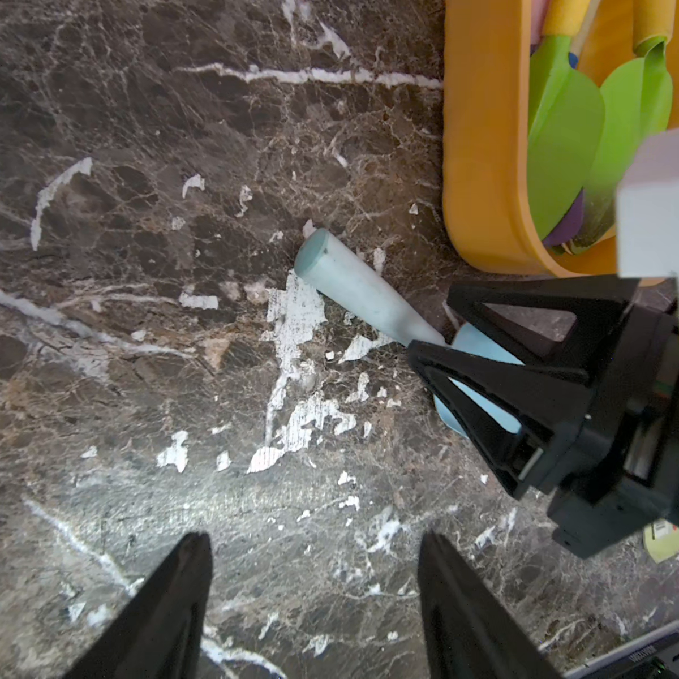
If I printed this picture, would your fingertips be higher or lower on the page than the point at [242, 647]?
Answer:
In the picture, the fingertips appear higher than the point at [242, 647].
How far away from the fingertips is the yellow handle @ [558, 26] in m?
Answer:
That's about 0.253 meters.
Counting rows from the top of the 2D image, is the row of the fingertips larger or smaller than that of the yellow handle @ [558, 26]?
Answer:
The row number is larger for the fingertips.
